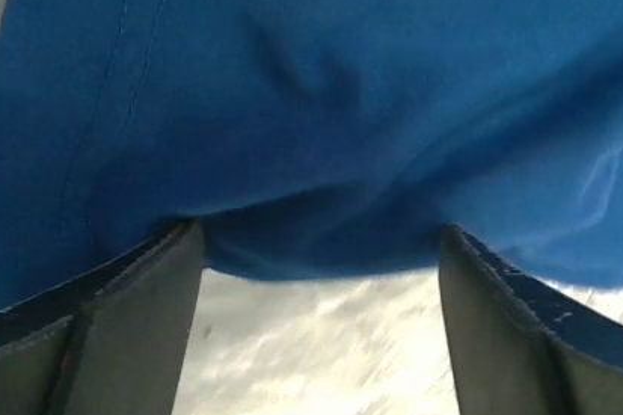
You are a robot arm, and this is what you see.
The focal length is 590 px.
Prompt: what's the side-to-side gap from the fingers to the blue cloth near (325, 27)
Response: 0.2 cm right

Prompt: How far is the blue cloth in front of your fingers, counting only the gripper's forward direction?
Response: approximately 2.6 cm

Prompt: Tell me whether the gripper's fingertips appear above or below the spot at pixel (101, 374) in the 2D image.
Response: above

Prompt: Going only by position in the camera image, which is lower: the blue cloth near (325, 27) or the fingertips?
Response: the fingertips

